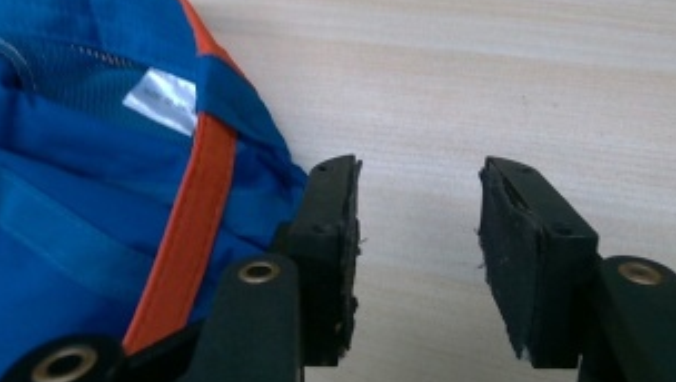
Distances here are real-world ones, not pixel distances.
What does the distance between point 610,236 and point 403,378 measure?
0.073 meters

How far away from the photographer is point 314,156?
16.5cm

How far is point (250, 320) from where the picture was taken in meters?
0.062

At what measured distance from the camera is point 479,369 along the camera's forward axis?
132mm

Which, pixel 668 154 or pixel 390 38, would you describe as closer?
pixel 668 154

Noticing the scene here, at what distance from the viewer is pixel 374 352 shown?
0.139 metres

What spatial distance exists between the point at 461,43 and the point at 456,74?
0.046 ft

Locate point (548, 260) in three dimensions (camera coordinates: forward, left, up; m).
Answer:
(0.070, -0.031, -0.010)

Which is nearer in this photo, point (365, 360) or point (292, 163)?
point (365, 360)

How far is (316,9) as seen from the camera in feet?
0.620

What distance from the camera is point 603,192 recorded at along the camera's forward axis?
0.468ft

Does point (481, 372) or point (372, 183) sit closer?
point (481, 372)

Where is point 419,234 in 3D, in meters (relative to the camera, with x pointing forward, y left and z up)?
(0.149, -0.025, -0.013)

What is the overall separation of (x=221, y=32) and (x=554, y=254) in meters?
0.164

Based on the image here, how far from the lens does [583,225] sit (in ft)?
0.234

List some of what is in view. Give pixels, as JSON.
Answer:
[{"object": "cap", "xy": [50, 189]}]

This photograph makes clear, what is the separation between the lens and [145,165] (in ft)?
0.521

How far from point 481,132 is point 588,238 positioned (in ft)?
0.307
